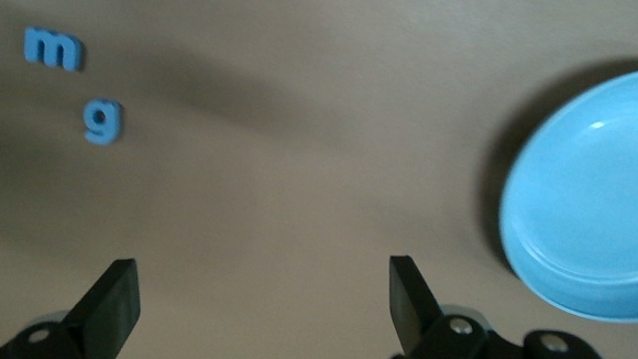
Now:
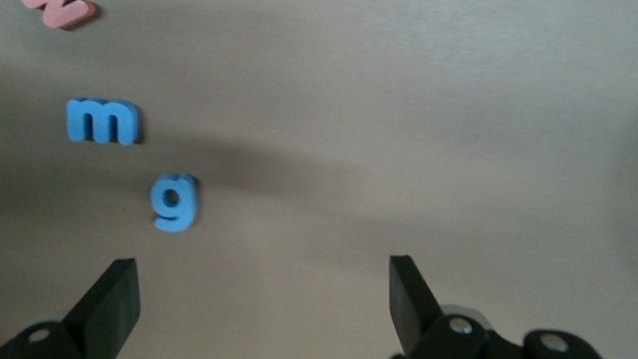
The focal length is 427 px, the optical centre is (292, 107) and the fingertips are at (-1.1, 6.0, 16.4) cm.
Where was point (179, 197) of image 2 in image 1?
[105, 117]
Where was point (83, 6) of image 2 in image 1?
out of view
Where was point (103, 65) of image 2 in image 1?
[58, 5]
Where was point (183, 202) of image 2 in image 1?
[108, 122]
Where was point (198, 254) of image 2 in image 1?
[117, 165]
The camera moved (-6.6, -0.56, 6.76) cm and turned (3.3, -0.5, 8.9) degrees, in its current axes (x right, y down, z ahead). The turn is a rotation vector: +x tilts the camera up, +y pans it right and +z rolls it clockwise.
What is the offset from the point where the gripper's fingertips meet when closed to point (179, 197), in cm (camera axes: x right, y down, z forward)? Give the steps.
Same point in image 1: (105, 117)
Lens distortion: small
Corrected for the turn = (105, 117) rotated by (-3.3, 0.5, -8.9) degrees = (114, 170)
Shift in x = 114 - 179 = -65 px
Pixels from centre = 114 - 292 = -178 px
Depth = (focal length · move right - pixels from centre · move ahead) / shift = (427 · (-6.6) - (-178) · 6.76) / (-65) = (-2818.2 - (-1203.28)) / (-65) = -1614.92 / (-65) = 24.8 cm
Right of the camera = (x - centre x) · depth / focal length = (179 - 292) · 24.8 / 427 = -6.6 cm
Down from the camera = (y - centre y) · depth / focal length = (197 - 107) · 24.8 / 427 = 5.2 cm
Offset = (right, down, depth) - fingertips = (-6.6, 5.2, 24.8) - (-1.1, 6.0, 16.4) = (-5.5, -0.8, 8.4) cm
Is that point where the fingertips would close? no
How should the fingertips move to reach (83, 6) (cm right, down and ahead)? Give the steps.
Same point in image 1: out of view, so can't triangulate
Depth by eye ≈ 21.9 cm
Right of the camera = (x - centre x) · depth / focal length = (83 - 292) · 21.9 / 427 = -10.7 cm
Down from the camera = (y - centre y) · depth / focal length = (6 - 107) · 21.9 / 427 = -5.2 cm
Offset = (right, down, depth) - fingertips = (-10.7, -5.2, 21.9) - (-1.1, 6.0, 16.4) = (-9.6, -11.2, 5.5) cm
Is that point where the fingertips would close? no
